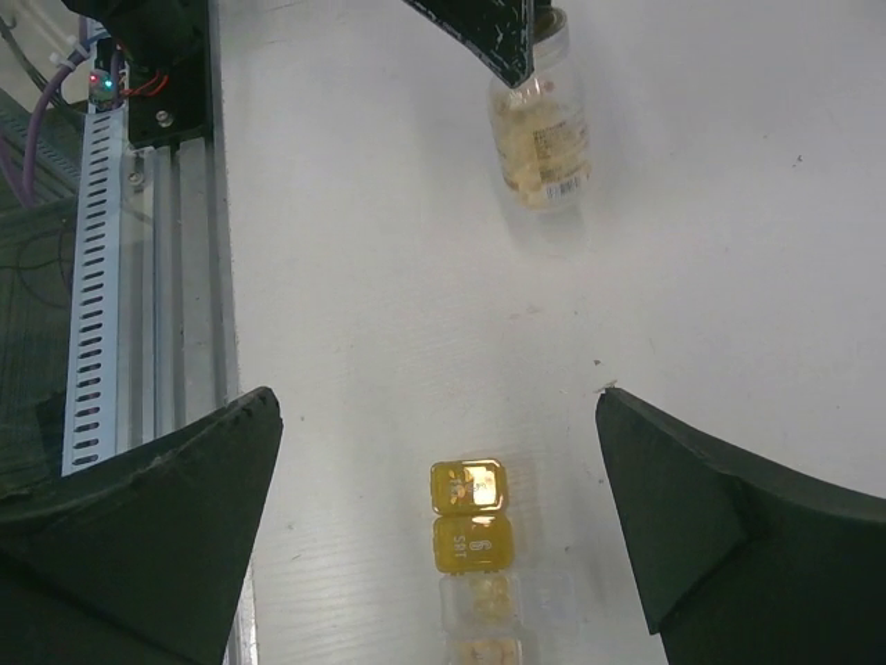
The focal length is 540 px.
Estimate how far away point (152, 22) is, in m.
0.43
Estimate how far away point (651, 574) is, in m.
0.11
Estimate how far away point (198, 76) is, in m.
0.46
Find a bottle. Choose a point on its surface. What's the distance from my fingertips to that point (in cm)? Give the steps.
Where the fingertips would meet: pixel (439, 400), depth ~ 14.9 cm
Bottle: pixel (540, 125), depth ~ 26.4 cm
Forward = object depth - fingertip depth = 26.4 - 14.9 = 11.5 cm
Right of the fingertips ~ 4.8 cm
Down from the fingertips ~ -12.1 cm
Total distance = sqrt(forward**2 + right**2 + down**2) = sqrt(11.5**2 + 4.8**2 + (-12.1)**2) = 17.4 cm
